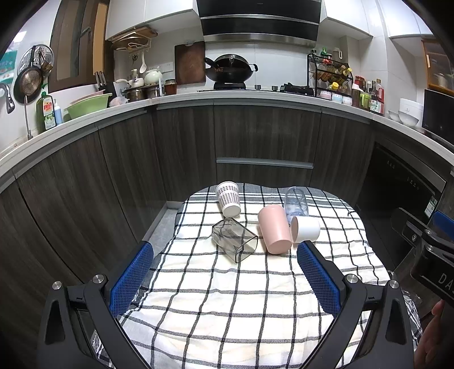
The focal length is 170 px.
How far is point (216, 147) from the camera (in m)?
0.98
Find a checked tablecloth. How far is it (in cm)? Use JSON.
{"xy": [227, 298], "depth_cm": 29.0}
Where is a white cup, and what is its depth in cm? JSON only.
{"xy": [305, 228], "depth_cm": 37.0}
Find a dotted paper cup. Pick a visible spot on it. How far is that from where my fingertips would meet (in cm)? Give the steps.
Where the fingertips would meet: pixel (224, 238), depth ~ 13.1 cm
Dotted paper cup: pixel (227, 195), depth ~ 49.3 cm
Forward = object depth - fingertip depth = 49.3 - 13.1 = 36.2 cm
Right of the fingertips ~ 0.8 cm
Down from the fingertips ~ -2.7 cm
Straight-line distance = sqrt(forward**2 + right**2 + down**2) = sqrt(36.2**2 + 0.8**2 + (-2.7)**2) = 36.3 cm
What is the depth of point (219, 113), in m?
0.87
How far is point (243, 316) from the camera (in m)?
0.26
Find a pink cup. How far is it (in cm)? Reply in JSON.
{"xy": [274, 228], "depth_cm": 37.4}
